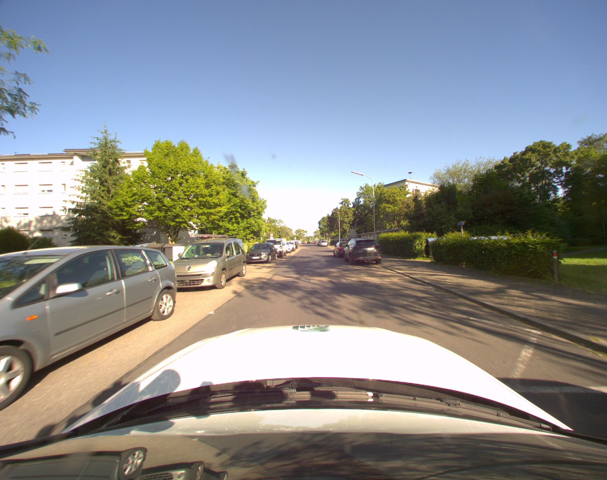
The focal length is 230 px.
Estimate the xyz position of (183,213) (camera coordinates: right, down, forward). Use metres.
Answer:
(-9.63, -1.90, 17.63)

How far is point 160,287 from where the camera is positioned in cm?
461

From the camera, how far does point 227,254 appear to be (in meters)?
8.52

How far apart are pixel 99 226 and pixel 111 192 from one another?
3685 mm

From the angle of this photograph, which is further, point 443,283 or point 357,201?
point 357,201

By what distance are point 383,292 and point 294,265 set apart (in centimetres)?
900

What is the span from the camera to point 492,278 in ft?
26.7

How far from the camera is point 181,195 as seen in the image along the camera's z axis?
17909 mm

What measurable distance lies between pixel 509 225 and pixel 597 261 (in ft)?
29.2

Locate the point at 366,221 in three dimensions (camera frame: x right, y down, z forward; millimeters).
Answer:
(17038, -4868, 65980)

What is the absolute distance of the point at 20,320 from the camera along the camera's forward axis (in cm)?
240

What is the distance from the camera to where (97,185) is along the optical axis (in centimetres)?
2081

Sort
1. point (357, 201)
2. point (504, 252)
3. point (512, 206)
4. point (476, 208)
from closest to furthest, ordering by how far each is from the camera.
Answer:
point (504, 252) < point (512, 206) < point (476, 208) < point (357, 201)

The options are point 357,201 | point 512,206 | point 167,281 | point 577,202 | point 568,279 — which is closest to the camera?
point 167,281

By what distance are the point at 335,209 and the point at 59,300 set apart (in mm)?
57223

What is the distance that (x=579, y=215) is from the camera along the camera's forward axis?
1296 inches

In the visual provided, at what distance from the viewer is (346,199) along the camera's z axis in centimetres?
6193

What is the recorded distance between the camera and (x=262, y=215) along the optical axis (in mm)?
28577

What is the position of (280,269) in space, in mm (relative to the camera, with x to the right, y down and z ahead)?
(-1564, 1755, 13006)

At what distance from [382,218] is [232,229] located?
38.1 metres

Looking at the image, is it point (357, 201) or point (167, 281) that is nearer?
point (167, 281)

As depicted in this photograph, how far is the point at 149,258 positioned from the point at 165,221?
16.9 m

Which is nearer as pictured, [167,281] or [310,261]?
[167,281]
